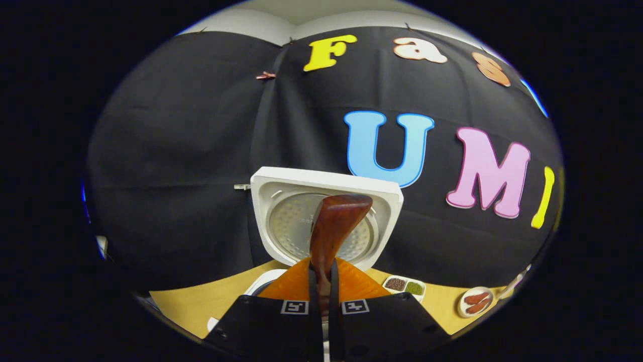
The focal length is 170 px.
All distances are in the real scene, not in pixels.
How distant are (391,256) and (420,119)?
59.9cm

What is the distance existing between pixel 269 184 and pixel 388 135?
471 millimetres

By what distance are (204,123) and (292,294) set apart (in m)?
0.973

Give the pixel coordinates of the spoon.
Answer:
[334, 227]

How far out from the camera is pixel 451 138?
0.385 m

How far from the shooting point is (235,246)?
33.68 inches

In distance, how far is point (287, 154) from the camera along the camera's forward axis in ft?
2.171

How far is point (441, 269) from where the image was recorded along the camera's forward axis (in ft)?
1.379

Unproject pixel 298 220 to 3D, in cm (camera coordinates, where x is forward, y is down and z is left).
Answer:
(24.3, 6.2, 3.6)

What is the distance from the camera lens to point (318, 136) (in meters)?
0.614

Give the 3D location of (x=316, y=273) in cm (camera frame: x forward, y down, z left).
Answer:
(10.2, 7.4, 0.4)

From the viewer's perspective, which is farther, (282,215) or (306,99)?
(306,99)

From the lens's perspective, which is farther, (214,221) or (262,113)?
(214,221)

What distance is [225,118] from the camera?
26.68 inches

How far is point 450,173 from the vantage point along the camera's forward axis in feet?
1.331

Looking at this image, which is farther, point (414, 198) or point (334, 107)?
point (334, 107)

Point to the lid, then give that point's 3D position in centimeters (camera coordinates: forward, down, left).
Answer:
(281, 201), at (22.5, 2.7, 5.7)

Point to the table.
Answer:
[201, 306]

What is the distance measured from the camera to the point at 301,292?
0.075 m

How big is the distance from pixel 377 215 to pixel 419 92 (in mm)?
553
